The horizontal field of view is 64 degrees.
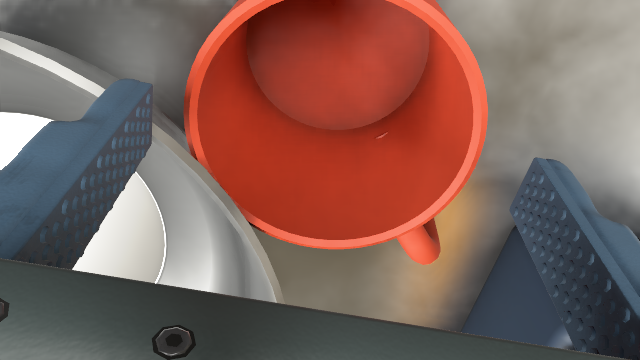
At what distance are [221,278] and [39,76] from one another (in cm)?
12.4

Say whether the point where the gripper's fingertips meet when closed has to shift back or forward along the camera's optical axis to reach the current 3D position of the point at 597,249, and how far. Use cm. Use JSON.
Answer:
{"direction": "back", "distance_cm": 3.6}

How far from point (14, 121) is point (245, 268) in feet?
0.420

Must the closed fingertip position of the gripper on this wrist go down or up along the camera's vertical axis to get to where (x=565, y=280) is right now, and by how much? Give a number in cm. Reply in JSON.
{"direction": "down", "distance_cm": 3.3}

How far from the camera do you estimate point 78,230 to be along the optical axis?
0.106 m

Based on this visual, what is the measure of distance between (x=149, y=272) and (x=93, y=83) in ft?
0.533

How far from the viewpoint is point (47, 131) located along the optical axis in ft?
0.365

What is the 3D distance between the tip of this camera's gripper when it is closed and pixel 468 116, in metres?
0.040

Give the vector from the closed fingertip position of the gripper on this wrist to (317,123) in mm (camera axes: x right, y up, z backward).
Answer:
(-8, 18, -89)

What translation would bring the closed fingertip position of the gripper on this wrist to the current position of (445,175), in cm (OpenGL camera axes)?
(3.4, -0.7, -1.6)

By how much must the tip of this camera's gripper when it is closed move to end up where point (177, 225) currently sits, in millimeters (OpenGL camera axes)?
(-80, -32, -114)

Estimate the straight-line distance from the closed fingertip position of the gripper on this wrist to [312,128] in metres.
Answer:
0.090

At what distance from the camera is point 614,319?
0.346 ft

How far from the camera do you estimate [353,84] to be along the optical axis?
0.754ft

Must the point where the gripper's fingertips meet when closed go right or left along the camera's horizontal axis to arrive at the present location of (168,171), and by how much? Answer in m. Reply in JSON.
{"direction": "left", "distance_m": 0.078}

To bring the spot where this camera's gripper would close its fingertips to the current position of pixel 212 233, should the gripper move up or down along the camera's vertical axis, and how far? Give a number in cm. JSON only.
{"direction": "down", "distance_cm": 3.5}

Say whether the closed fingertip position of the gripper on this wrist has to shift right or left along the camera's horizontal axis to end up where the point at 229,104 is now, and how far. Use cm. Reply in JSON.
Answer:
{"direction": "left", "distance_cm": 4.0}

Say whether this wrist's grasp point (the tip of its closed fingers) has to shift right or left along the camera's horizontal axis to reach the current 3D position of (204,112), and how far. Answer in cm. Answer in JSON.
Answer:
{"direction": "left", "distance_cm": 4.3}

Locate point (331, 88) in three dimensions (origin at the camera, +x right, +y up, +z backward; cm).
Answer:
(0.5, 4.1, -23.1)

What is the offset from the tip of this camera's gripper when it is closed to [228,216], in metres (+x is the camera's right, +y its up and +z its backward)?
(-0.036, -0.021, -0.016)
